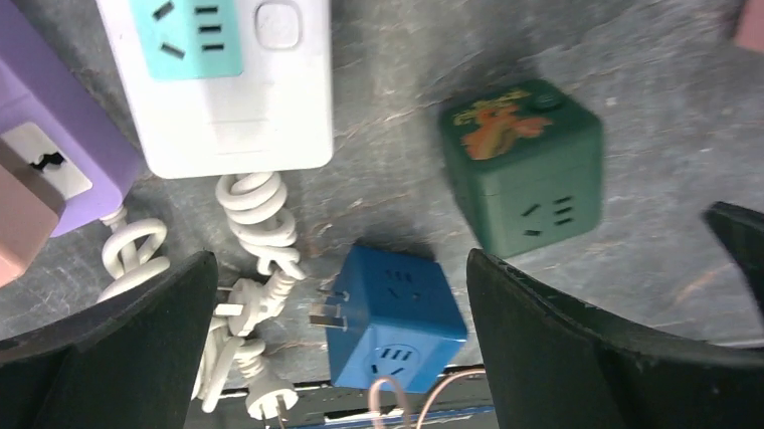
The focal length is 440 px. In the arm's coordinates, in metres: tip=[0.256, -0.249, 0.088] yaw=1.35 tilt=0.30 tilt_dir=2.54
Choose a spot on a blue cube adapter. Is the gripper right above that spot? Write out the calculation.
Blue cube adapter: at (395, 311)
Spot straight below the gripper: (321, 148)
Offset right in the picture ≈ 0.031 m
Offset up in the picture ≈ -0.071 m
Picture right, in the arm's axes = (cos(yaw), sin(yaw)) = (cos(1.35), sin(1.35)) = (0.219, 0.976)
Picture up, in the arm's axes = (-sin(yaw), cos(yaw)) = (-0.976, 0.219)
Move = offset right × picture right + offset up × picture up = 0.031 × (0.219, 0.976) + (-0.071) × (-0.976, 0.219) = (0.076, 0.015) m
Target = tip + move = (0.256, -0.249) + (0.076, 0.015) = (0.332, -0.234) m
Distance to move = √(0.076² + 0.015²) = 0.077 m
Lined up (within 0.02 m)? 0.077 ≥ 0.02, so no
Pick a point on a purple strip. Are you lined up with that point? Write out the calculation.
Purple strip: at (23, 136)
Spot straight below the gripper: (321, 148)
Offset right in the picture ≈ -0.115 m
Offset up in the picture ≈ 0.029 m
Picture right, in the arm's axes = (cos(yaw), sin(yaw)) = (cos(1.35), sin(1.35)) = (0.219, 0.976)
Picture up, in the arm's axes = (-sin(yaw), cos(yaw)) = (-0.976, 0.219)
Move = offset right × picture right + offset up × picture up = -0.115 × (0.219, 0.976) + 0.029 × (-0.976, 0.219) = (-0.053, -0.106) m
Target = tip + move = (0.256, -0.249) + (-0.053, -0.106) = (0.203, -0.355) m
Distance to move = √((-0.053)² + (-0.106)²) = 0.119 m
Lined up (within 0.02 m)? 0.119 ≥ 0.02, so no
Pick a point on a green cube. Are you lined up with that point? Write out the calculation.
Green cube: at (526, 161)
Spot straight below the gripper: (321, 148)
Offset right in the picture ≈ 0.077 m
Offset up in the picture ≈ 0.018 m (measured in the arm's xy plane; from this camera angle, the point appears below the landing spot)
Picture right, in the arm's axes = (cos(yaw), sin(yaw)) = (cos(1.35), sin(1.35)) = (0.219, 0.976)
Picture up, in the arm's axes = (-sin(yaw), cos(yaw)) = (-0.976, 0.219)
Move = offset right × picture right + offset up × picture up = 0.077 × (0.219, 0.976) + 0.018 × (-0.976, 0.219) = (-0.001, 0.079) m
Target = tip + move = (0.256, -0.249) + (-0.001, 0.079) = (0.255, -0.170) m
Distance to move = √((-0.001)² + 0.079²) = 0.079 m
Lined up (within 0.02 m)? 0.079 ≥ 0.02, so no
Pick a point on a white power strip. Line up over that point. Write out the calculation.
White power strip: at (224, 65)
Spot straight below the gripper: (321, 148)
Offset right in the picture ≈ -0.036 m
Offset up in the picture ≈ 0.052 m
Picture right, in the arm's axes = (cos(yaw), sin(yaw)) = (cos(1.35), sin(1.35)) = (0.219, 0.976)
Picture up, in the arm's axes = (-sin(yaw), cos(yaw)) = (-0.976, 0.219)
Move = offset right × picture right + offset up × picture up = -0.036 × (0.219, 0.976) + 0.052 × (-0.976, 0.219) = (-0.059, -0.024) m
Target = tip + move = (0.256, -0.249) + (-0.059, -0.024) = (0.197, -0.273) m
Distance to move = √((-0.059)² + (-0.024)²) = 0.064 m
Lined up to begin with (within 0.02 m)? 0.064 ≥ 0.02, so no
